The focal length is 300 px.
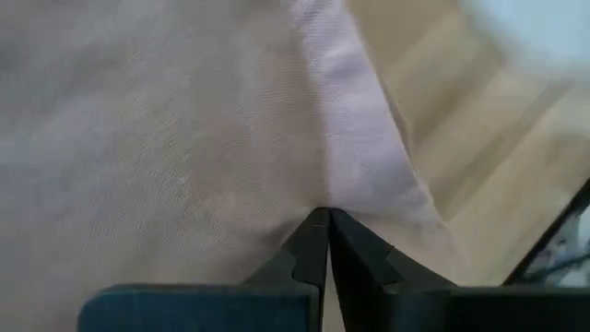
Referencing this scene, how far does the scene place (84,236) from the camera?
85mm

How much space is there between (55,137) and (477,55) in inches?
5.96

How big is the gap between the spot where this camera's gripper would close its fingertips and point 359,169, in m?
0.023

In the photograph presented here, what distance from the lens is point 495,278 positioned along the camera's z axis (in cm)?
14.5

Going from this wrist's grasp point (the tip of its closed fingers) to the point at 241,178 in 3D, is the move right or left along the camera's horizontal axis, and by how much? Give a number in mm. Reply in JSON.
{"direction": "left", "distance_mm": 29}

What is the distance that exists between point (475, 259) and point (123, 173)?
0.487ft

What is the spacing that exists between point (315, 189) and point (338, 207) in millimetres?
12

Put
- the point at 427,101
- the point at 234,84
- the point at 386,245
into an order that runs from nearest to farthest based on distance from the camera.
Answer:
1. the point at 386,245
2. the point at 234,84
3. the point at 427,101

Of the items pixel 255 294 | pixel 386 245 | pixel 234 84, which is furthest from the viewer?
pixel 234 84

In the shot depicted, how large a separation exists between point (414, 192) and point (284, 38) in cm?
7.4

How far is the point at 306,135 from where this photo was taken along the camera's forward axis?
0.108m

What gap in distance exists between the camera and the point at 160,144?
92 millimetres

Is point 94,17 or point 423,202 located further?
point 423,202

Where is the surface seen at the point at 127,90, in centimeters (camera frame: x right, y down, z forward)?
(-5.1, -2.3, 8.8)

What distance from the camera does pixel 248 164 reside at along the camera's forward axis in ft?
0.335

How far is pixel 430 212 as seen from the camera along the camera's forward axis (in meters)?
0.119

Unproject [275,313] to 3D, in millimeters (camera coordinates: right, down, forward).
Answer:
(-3, 17, 35)

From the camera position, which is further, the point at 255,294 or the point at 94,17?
the point at 94,17

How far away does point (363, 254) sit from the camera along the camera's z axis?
0.070 metres

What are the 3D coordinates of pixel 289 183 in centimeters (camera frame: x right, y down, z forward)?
(-0.3, 0.5, 10.7)

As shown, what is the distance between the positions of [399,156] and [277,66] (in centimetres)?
5.5

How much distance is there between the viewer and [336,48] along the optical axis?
4.07 inches

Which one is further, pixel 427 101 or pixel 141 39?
pixel 427 101

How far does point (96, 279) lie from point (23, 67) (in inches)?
2.40

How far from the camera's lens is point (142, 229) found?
0.298 feet

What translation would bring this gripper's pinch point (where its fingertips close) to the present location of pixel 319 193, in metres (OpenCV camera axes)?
(-0.002, -0.010, 0.001)

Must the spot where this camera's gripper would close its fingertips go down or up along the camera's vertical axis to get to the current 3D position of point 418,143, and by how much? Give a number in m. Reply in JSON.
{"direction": "up", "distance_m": 0.029}
